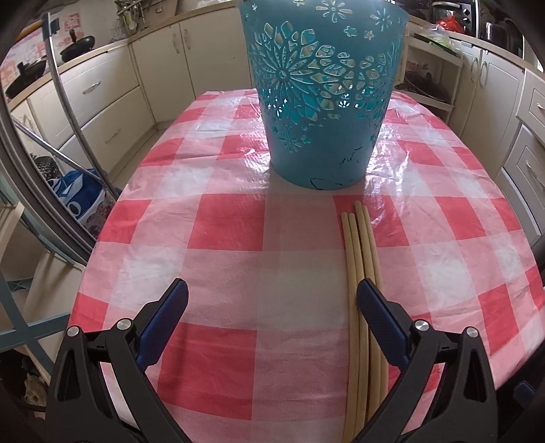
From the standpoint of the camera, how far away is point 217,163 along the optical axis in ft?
0.70

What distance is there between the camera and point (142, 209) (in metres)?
0.18

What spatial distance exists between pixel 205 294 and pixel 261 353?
0.05m

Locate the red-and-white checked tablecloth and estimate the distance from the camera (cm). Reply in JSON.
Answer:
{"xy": [221, 232], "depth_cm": 15.7}

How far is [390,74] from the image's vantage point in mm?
100

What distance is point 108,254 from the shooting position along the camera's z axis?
0.14 metres

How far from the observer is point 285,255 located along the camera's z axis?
5.58 inches

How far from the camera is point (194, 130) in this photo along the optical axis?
10.61 inches

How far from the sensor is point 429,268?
0.12 meters

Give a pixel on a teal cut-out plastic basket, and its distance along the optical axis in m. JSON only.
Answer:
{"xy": [324, 92], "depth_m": 0.108}

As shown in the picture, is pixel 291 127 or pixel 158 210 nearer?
pixel 291 127

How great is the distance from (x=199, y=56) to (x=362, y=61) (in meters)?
1.25

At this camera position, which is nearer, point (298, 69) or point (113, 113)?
point (298, 69)

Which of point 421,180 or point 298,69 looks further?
point 421,180

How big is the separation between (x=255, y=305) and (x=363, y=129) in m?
0.14

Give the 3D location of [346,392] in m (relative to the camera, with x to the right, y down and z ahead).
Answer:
(0.040, 0.092, 0.080)

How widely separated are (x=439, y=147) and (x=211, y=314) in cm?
34.9

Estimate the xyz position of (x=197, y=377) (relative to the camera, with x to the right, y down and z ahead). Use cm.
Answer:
(-4.1, 8.8, 8.9)

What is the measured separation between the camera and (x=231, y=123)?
0.27m
